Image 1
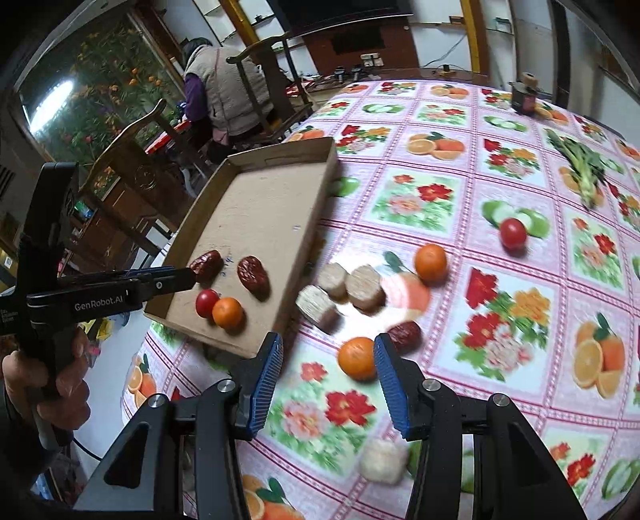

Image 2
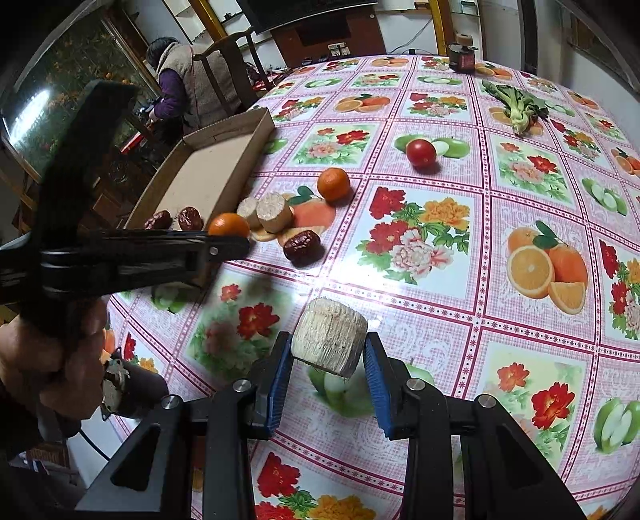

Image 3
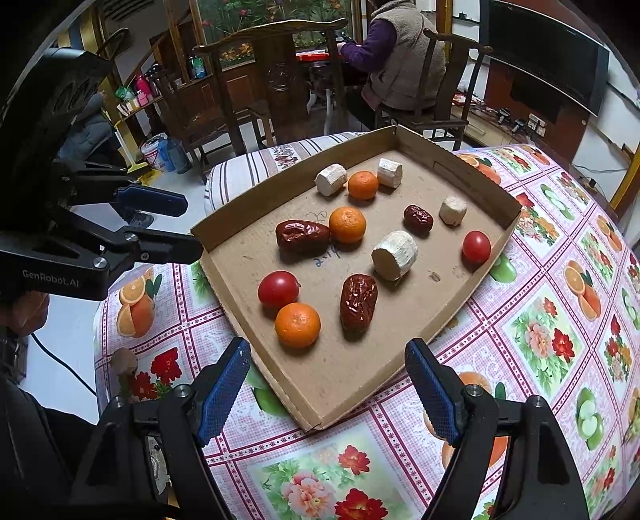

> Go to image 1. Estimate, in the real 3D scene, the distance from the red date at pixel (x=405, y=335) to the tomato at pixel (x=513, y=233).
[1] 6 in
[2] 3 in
1
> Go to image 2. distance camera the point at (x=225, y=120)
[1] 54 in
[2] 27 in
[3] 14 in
3
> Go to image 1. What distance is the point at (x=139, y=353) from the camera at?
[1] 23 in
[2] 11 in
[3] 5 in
2
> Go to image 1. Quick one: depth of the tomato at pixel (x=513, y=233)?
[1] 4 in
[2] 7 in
2
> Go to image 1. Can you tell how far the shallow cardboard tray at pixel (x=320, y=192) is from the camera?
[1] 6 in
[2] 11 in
2
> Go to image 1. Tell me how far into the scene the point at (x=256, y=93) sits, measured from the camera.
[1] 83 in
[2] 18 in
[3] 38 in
3
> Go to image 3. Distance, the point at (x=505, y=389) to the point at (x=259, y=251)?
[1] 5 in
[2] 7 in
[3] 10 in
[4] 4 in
3
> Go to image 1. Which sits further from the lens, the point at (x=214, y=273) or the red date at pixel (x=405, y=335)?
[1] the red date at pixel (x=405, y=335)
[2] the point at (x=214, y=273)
2
